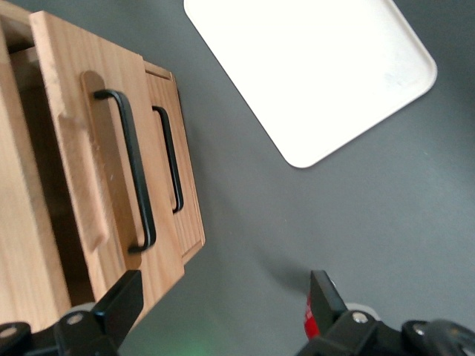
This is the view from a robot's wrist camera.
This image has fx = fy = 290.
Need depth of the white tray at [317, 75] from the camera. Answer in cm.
The camera is 48.4 centimeters from the white tray at [317, 75].
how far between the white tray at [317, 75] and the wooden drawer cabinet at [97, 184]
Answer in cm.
Just about 38.6 centimeters.
